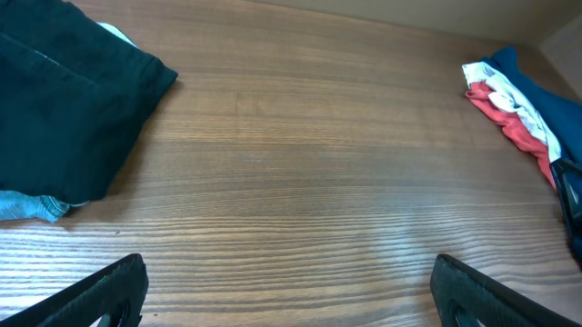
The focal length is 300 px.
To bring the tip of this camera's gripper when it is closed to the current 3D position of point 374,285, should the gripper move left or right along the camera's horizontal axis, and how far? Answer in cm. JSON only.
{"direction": "right", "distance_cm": 11.0}

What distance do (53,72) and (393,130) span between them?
516 mm

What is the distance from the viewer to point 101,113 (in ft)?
1.12

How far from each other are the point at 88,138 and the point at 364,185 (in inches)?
14.69

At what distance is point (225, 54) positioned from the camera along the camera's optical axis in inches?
21.21

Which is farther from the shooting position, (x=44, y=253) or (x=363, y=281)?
(x=363, y=281)

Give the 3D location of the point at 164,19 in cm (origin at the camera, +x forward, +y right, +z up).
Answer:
(54.4, -23.8, 26.9)

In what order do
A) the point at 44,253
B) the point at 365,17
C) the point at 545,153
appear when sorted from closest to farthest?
the point at 44,253
the point at 545,153
the point at 365,17

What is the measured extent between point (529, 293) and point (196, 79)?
24.56 inches

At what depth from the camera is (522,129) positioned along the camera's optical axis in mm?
629

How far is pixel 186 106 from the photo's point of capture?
458mm

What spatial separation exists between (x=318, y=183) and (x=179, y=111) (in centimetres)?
24.0

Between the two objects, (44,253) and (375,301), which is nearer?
(44,253)

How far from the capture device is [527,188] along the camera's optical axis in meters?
0.57

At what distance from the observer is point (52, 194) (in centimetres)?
29.5

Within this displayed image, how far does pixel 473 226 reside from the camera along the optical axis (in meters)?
0.48

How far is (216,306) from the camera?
0.33 m

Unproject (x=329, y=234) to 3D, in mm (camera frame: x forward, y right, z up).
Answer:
(410, 52, -98)

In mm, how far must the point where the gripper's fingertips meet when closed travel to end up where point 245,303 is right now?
280

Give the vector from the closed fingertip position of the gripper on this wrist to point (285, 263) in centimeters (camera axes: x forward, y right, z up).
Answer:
(27.9, -0.8, -9.3)

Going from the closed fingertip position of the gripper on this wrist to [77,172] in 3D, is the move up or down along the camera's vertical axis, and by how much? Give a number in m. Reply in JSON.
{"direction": "up", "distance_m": 0.026}

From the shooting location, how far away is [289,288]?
360mm

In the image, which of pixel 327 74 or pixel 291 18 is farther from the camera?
pixel 291 18

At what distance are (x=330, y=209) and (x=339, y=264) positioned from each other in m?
0.08

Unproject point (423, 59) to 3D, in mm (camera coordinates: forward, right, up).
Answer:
(703, 314, 251)

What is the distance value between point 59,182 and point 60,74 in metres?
0.14

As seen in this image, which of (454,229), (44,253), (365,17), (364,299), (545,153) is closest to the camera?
(44,253)
